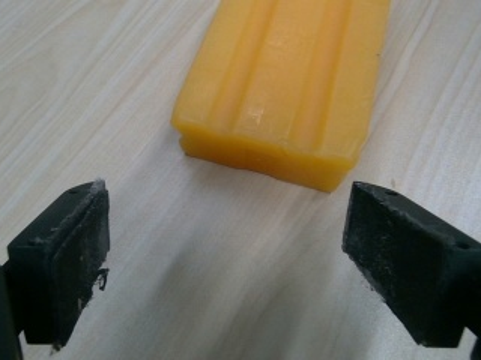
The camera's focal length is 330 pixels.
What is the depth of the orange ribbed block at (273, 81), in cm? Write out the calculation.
Real span: about 7.3 cm
Opposite edges: (191, 67), (372, 98)
Span in pixels = sqrt((372 - 191)^2 + (98 - 67)^2) = 184 px
Depth = focal length * real span / span in pixels = 330 * 7.3 / 184 = 13.1 cm
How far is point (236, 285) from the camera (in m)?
0.129
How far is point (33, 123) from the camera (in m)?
0.172
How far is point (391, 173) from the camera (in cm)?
13.9
